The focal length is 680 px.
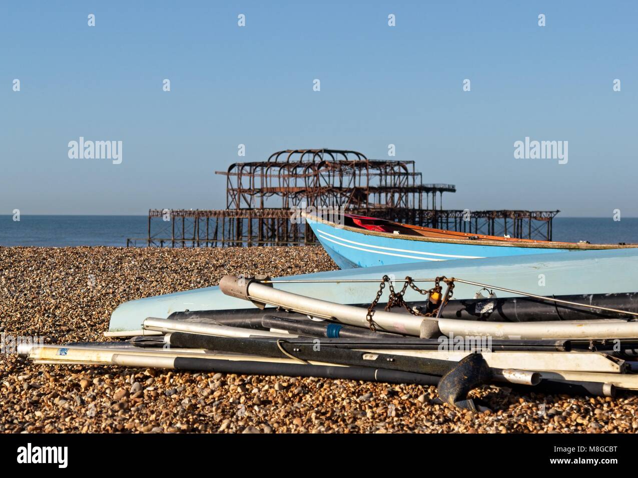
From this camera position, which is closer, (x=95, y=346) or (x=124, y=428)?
(x=124, y=428)

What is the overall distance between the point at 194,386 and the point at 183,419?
2.48ft

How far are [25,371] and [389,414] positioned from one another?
3500 millimetres

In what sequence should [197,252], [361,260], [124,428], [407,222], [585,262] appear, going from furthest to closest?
1. [407,222]
2. [197,252]
3. [361,260]
4. [585,262]
5. [124,428]

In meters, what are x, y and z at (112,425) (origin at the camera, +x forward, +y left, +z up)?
(4.47, 1.35, -1.22)

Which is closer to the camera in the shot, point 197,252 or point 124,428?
point 124,428

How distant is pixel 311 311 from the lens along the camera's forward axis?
20.0 feet

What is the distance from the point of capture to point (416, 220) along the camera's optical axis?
160 feet

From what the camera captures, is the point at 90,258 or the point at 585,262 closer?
the point at 585,262

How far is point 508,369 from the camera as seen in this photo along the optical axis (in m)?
4.64

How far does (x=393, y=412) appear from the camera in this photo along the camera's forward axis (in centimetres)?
446

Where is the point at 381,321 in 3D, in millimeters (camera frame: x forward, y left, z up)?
(5630, -517, -684)

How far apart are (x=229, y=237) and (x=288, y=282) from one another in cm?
4089

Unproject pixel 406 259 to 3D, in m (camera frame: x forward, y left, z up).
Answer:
(12.94, -1.66, -0.39)

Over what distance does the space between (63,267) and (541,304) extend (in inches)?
496

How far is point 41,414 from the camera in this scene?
4889mm

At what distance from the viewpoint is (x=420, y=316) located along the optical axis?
5510mm

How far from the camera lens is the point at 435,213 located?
160ft

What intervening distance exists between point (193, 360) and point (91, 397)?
82 cm

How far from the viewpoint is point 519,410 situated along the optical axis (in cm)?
435

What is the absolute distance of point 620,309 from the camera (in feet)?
17.1

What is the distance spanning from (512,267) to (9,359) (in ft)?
17.1

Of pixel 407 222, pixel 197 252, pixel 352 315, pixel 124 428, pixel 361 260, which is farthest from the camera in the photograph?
pixel 407 222
